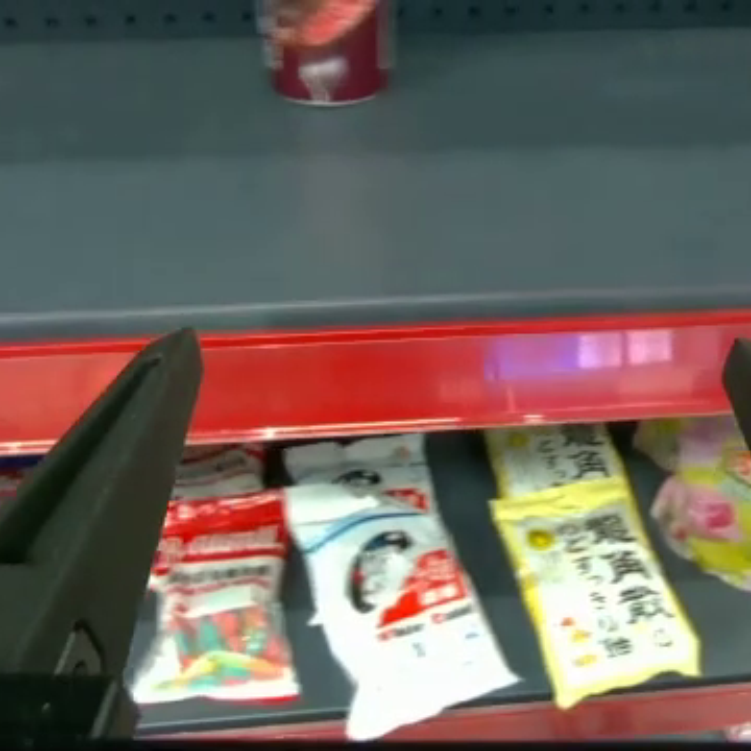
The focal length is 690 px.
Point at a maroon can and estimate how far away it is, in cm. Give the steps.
Location: (326, 34)
Edge pixels: (265, 52), (391, 52)
Size in pixels = 391 - 265 = 126 px
Real size: about 6.4 cm
Depth = focal length * real size / size in pixels = 690 * 6.4 / 126 = 35.0 cm
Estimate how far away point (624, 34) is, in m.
0.45
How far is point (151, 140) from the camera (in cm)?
33.1
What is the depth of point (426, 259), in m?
0.26
